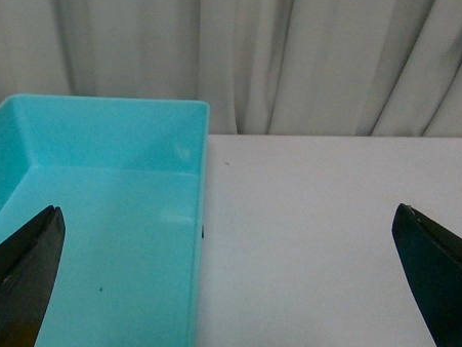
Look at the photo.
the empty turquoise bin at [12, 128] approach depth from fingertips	13.6 in.
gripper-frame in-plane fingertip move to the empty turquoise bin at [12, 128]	8.5 in left / 7.2 in down.
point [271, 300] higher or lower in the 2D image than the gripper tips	Lower.
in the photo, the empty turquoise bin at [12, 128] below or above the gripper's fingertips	Above.
